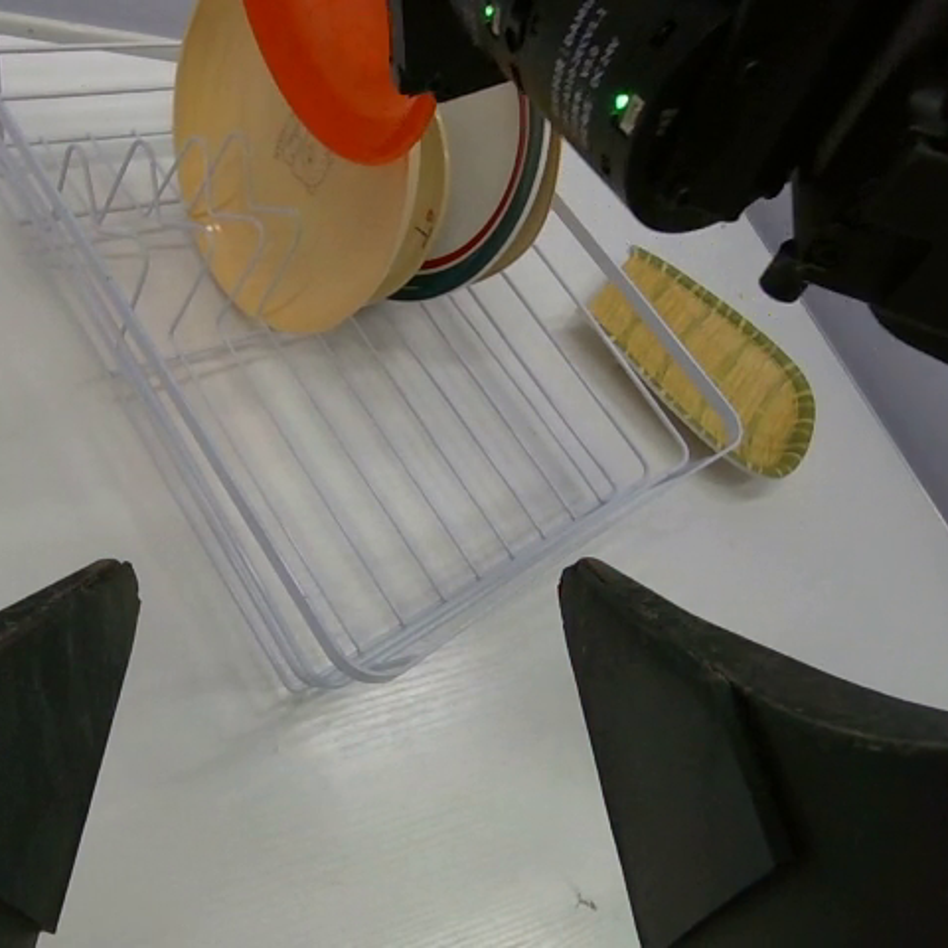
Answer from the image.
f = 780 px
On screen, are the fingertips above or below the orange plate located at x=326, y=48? Below.
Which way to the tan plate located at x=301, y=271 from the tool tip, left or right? Left.
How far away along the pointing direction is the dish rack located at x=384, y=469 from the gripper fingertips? Roughly 227 millimetres.
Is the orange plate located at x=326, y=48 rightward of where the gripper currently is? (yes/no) No.
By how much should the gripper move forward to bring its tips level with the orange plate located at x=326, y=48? Roughly 292 millimetres.
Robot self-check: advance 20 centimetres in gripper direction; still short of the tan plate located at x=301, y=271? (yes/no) Yes.
